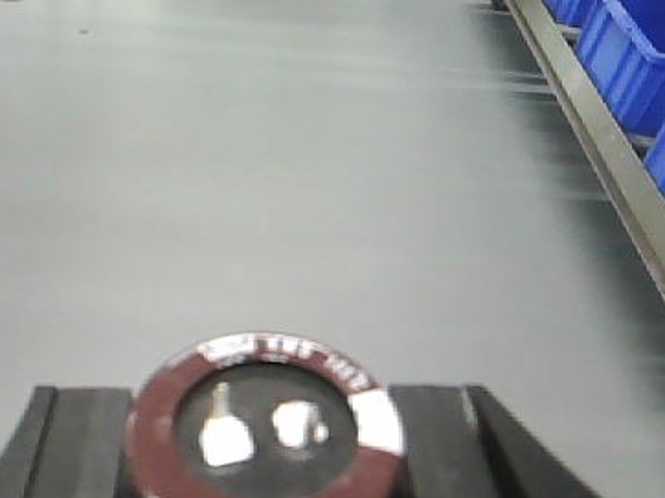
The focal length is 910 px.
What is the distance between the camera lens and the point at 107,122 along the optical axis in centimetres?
214.2

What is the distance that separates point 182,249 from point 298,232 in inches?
9.86

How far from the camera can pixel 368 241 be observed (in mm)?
1974

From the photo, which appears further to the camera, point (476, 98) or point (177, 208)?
point (476, 98)

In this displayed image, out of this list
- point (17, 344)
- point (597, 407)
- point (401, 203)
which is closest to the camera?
point (17, 344)

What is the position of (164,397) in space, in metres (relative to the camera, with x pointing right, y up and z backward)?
(-0.019, -0.017, -0.104)

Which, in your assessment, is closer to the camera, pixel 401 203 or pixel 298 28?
pixel 401 203

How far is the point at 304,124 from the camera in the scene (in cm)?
242.5

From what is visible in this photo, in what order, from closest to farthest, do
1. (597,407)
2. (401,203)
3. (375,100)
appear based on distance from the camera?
(597,407), (401,203), (375,100)

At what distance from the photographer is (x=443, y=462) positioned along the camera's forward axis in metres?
0.102

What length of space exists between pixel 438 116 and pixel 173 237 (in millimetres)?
1069

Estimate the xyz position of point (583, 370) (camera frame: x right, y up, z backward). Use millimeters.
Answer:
(477, -231, -1857)

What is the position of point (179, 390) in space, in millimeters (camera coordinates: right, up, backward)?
(-17, -16, -105)

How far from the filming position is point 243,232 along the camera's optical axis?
1.825m

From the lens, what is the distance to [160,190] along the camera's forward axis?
6.418 feet

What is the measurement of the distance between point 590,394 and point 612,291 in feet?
0.877

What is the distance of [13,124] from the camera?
208.1cm

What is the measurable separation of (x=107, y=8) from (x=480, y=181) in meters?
1.298

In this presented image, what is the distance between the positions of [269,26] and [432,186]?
3.457 feet

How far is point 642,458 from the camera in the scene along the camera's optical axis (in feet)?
5.772

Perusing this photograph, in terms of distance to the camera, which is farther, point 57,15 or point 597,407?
point 57,15

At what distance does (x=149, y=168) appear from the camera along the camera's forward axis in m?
2.011

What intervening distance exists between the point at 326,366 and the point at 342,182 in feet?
6.799
